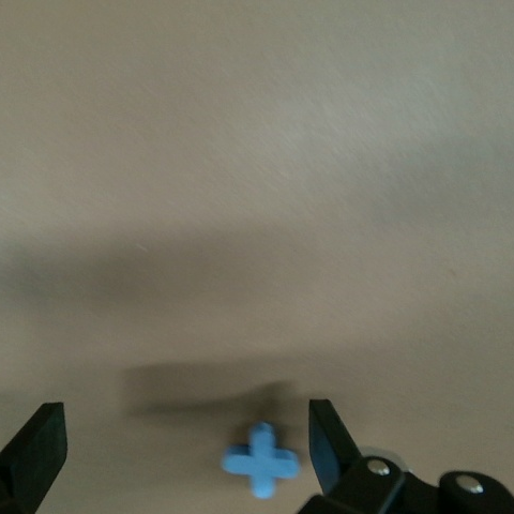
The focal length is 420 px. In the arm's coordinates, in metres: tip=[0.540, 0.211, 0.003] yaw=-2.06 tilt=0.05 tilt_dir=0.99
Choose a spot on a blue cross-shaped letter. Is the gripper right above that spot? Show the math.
Blue cross-shaped letter: at (266, 463)
Going straight down, the gripper lands at: (189, 399)
Gap right in the image ≈ 0.032 m
Gap up in the image ≈ -0.024 m
Image right, in the arm's axes = (cos(yaw), sin(yaw)) = (cos(-2.06), sin(-2.06)) = (-0.470, -0.883)
Image up, in the arm's axes = (-sin(yaw), cos(yaw)) = (0.883, -0.470)
Move = gap right * image right + gap up * image up = 0.032 * (-0.470, -0.883) + (-0.024) * (0.883, -0.470) = (-0.036, -0.017) m
Goal = tip + move = (0.540, 0.211) + (-0.036, -0.017) = (0.504, 0.194) m
Distance to move = sqrt((-0.036)^2 + (-0.017)^2) = 0.040 m
Lined up (within 0.02 m)? 0.040 >= 0.02, so no
